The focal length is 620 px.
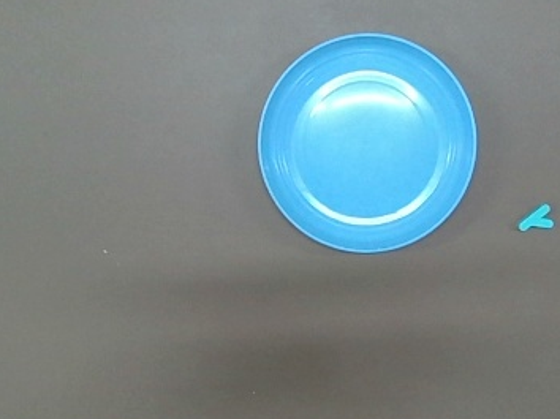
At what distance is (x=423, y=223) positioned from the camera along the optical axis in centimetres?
56.2

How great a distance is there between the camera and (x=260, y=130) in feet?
1.823

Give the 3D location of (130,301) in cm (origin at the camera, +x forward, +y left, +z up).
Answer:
(61.3, 14.6, -9.0)

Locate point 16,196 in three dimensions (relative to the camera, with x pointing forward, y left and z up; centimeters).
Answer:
(60.9, 25.3, 1.2)

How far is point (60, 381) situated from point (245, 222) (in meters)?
0.250

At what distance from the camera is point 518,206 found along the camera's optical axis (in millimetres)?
572

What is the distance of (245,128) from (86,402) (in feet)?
1.048

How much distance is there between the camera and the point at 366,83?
563mm

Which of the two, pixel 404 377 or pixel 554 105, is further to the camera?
pixel 404 377

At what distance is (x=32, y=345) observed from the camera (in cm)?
62.6

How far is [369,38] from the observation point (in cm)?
54.3

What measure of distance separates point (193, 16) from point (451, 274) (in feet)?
1.131

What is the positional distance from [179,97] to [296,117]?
11.3 cm

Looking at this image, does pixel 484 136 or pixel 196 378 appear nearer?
pixel 484 136

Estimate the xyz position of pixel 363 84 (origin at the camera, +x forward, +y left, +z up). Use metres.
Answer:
(0.564, -0.077, 0.115)

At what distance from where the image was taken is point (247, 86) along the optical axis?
58.0 centimetres

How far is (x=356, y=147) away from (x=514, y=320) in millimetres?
230

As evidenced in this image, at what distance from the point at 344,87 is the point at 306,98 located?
37mm

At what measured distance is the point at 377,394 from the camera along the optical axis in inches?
23.78

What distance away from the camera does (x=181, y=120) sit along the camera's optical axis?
1.930 feet
